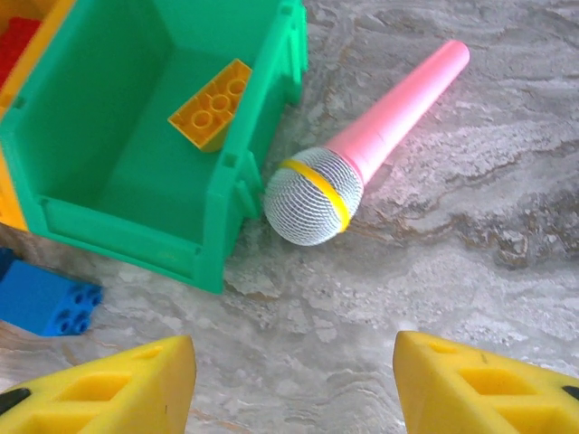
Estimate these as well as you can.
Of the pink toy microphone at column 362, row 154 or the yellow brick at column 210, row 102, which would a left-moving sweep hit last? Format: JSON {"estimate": "the yellow brick"}
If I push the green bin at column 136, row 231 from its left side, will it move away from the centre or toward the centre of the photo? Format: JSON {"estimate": "toward the centre"}
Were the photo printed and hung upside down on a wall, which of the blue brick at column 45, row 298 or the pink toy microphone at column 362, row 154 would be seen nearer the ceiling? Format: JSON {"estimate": "the blue brick"}
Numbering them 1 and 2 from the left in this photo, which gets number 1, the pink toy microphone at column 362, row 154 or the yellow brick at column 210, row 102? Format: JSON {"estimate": "the yellow brick"}
